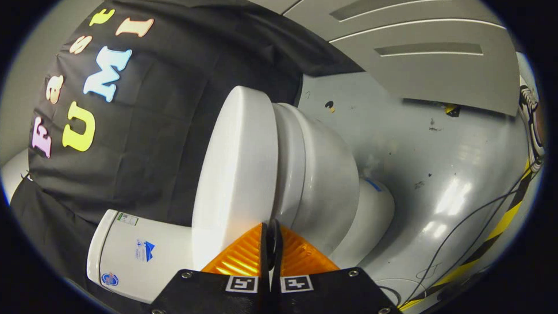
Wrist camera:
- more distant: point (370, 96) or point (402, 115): point (370, 96)
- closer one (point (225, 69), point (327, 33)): point (327, 33)
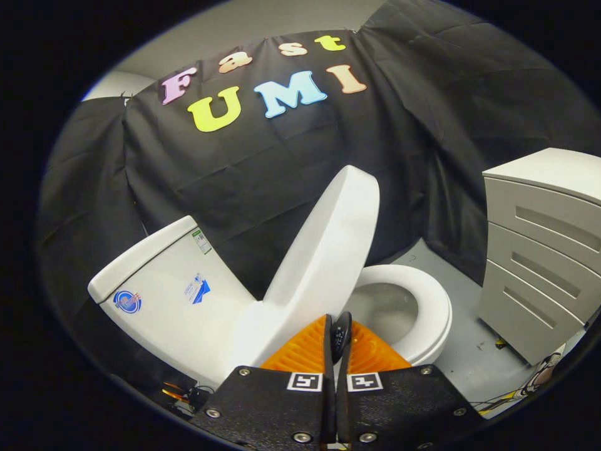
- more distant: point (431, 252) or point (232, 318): point (431, 252)
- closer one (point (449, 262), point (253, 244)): point (449, 262)
